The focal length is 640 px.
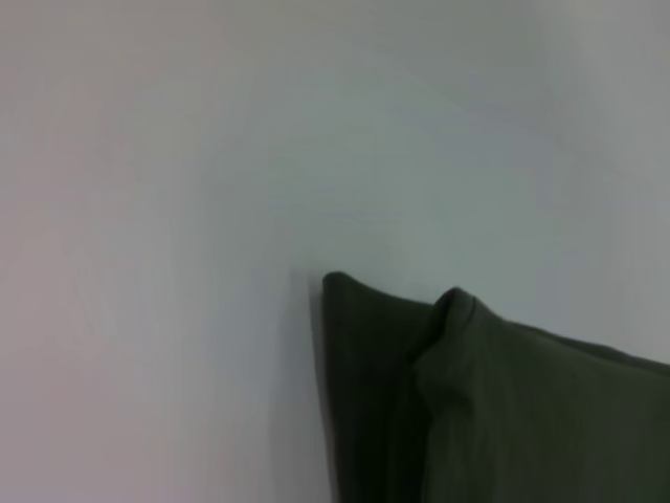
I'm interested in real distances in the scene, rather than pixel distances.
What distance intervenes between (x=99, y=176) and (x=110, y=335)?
64 mm

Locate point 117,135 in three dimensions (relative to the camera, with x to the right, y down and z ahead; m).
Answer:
(-0.082, -0.047, 0.250)

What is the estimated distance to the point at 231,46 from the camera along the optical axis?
1.046 ft

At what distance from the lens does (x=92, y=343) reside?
0.202 meters

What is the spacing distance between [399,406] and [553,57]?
1.452 feet

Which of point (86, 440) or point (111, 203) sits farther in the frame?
point (111, 203)

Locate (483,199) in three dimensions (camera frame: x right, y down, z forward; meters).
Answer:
(0.092, -0.033, 0.380)

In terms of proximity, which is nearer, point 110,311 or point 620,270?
point 110,311

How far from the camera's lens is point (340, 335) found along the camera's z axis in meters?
0.250

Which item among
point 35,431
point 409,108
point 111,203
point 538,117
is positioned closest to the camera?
point 35,431

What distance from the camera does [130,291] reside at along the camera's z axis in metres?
0.218

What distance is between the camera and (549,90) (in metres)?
0.526

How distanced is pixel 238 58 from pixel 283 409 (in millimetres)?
179

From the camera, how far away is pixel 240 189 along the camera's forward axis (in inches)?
10.71

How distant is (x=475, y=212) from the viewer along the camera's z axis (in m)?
0.368

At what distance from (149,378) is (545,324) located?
22.6cm

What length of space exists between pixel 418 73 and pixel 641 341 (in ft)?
0.715

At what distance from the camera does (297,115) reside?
320mm

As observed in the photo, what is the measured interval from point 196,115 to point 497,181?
0.205m

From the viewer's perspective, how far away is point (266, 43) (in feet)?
1.107

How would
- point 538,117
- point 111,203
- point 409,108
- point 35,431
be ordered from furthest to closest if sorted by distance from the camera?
point 538,117, point 409,108, point 111,203, point 35,431

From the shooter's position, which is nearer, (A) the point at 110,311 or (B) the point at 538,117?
(A) the point at 110,311

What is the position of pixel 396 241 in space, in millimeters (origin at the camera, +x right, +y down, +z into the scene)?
(33, -7, 313)
